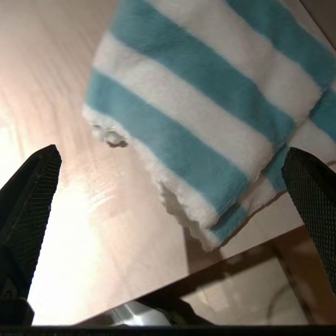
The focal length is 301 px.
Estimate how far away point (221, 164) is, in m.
0.199
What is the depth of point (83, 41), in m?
0.312
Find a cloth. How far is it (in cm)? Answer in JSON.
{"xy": [204, 116], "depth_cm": 21.0}
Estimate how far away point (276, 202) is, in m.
0.247
